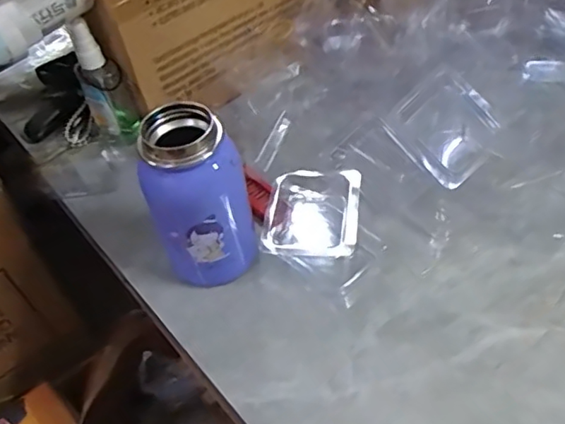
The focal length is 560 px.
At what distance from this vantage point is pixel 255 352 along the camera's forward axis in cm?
42.9

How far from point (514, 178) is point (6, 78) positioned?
0.57m

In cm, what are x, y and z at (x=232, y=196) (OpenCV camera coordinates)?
(-3.9, -1.2, 43.6)

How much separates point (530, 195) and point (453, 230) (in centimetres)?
8.4

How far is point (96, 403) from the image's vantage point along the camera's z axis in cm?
69.1

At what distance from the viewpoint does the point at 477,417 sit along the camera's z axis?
375 mm

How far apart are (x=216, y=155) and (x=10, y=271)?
1.259ft

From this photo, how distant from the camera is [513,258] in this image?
0.46 meters

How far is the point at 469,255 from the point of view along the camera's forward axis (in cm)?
46.2

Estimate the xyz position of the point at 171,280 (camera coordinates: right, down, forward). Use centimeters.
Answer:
(-9.3, 5.7, 48.2)

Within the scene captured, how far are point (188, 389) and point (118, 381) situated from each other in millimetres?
104

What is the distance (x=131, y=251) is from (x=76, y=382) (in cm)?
40.0

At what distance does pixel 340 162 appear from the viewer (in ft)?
1.70

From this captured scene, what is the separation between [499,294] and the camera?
43.7 cm

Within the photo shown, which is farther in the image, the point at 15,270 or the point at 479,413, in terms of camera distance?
the point at 15,270

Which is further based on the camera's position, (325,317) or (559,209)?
(559,209)

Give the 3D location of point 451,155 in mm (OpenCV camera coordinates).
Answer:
(158, -53, 519)

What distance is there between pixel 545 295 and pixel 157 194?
304 millimetres

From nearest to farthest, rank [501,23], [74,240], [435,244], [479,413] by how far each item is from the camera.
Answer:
[479,413] < [435,244] < [501,23] < [74,240]

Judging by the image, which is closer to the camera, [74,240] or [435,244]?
[435,244]

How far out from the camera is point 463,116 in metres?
0.52

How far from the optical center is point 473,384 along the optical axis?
1.286 ft

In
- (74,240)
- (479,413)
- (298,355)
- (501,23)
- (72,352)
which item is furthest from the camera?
(74,240)
